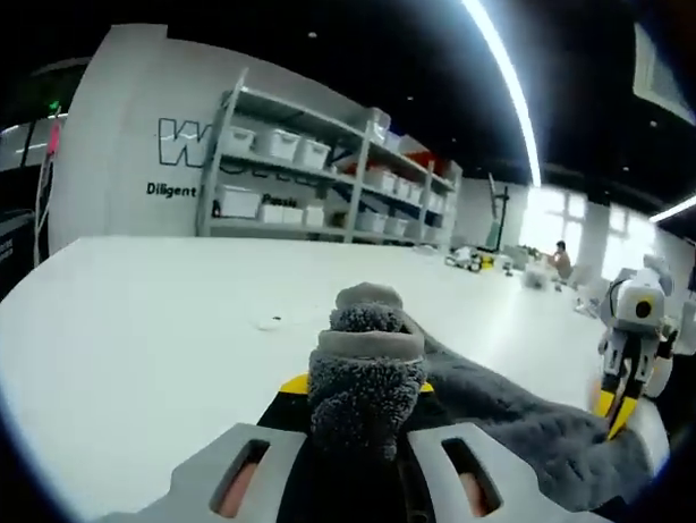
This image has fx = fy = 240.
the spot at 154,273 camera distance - 1.1 feet.
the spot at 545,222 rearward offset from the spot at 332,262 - 11.6 feet.
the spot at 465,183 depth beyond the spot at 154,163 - 12.4 feet.
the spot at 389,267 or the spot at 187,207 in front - The spot at 389,267.
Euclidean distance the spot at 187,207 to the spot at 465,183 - 19.1 feet.
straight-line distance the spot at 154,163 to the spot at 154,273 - 6.9 feet.
